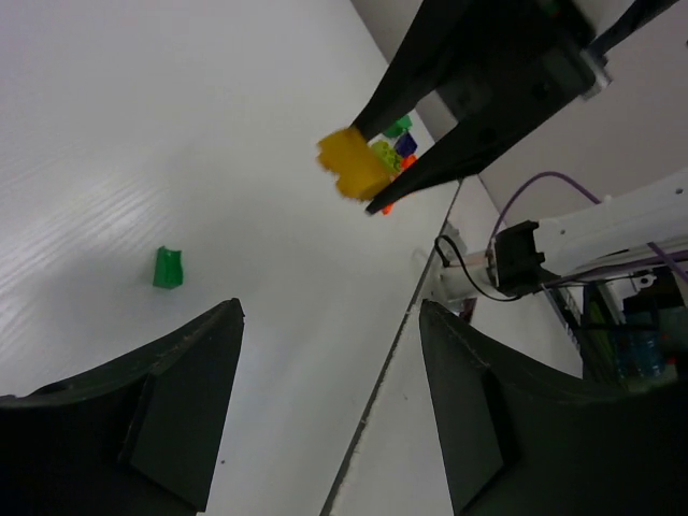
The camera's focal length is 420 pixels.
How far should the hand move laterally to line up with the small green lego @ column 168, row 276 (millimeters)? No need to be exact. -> left by 132 millimeters
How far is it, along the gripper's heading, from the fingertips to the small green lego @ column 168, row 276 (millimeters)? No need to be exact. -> 118 millimeters
